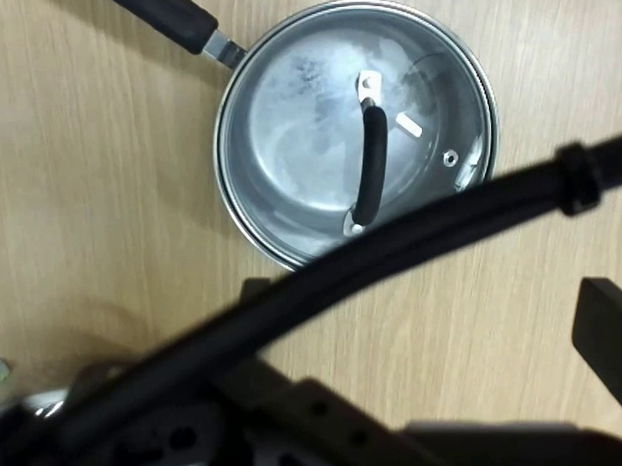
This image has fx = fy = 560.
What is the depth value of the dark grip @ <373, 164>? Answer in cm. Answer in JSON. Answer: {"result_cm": 29}
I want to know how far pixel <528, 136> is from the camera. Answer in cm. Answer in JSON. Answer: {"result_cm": 45}
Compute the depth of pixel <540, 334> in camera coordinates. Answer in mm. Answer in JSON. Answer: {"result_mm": 522}
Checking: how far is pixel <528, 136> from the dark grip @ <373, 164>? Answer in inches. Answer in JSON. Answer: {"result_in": 9}
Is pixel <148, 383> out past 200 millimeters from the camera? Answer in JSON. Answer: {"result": false}
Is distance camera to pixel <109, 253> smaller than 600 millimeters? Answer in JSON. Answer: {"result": true}
